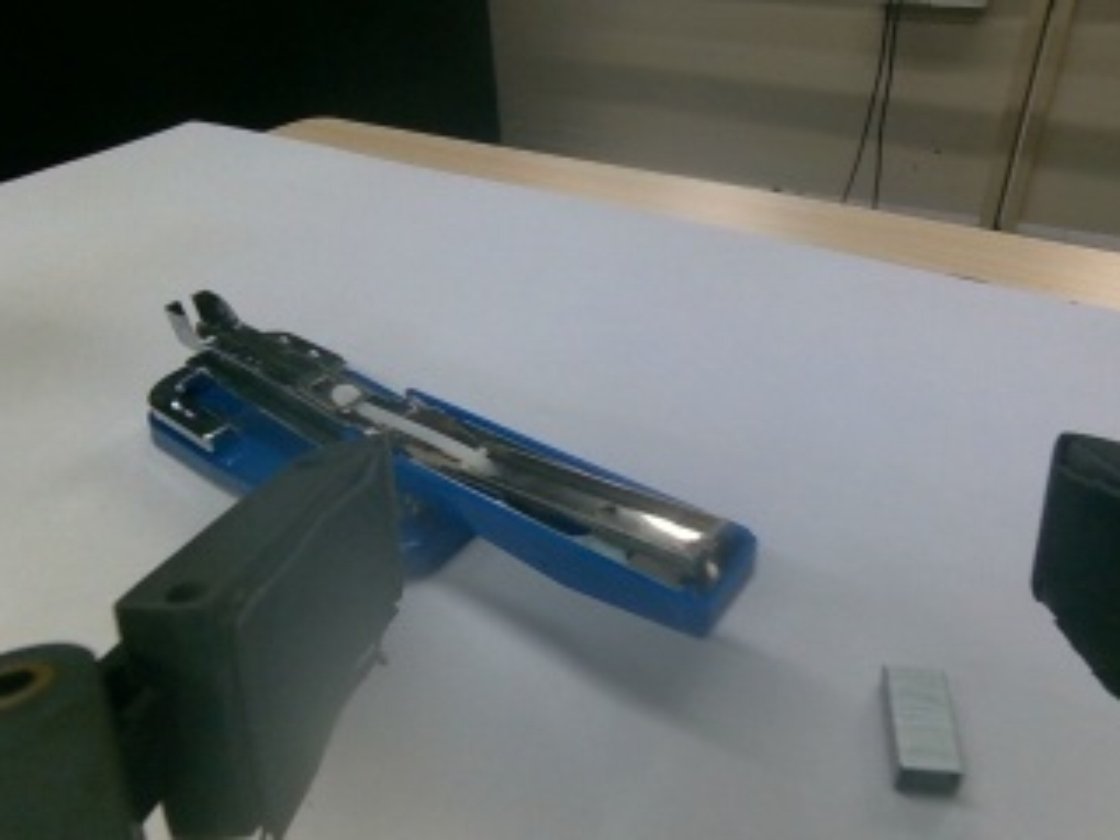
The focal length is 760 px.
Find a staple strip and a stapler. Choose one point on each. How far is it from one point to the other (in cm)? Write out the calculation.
Staple strip: pixel (922, 722), depth: about 15.8 cm
Stapler: pixel (453, 463), depth: about 19.0 cm
Offset in the image plane: about 11.8 cm
Depth offset = 19.0 - 15.8 = 3.2 cm
Straight-line distance = sqrt(offset in the image plane^2 + depth offset^2) = sqrt(11.8^2 + 3.2^2) = 12.2 cm
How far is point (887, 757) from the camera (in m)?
0.16
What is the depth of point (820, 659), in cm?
17.8
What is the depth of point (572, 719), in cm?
16.8
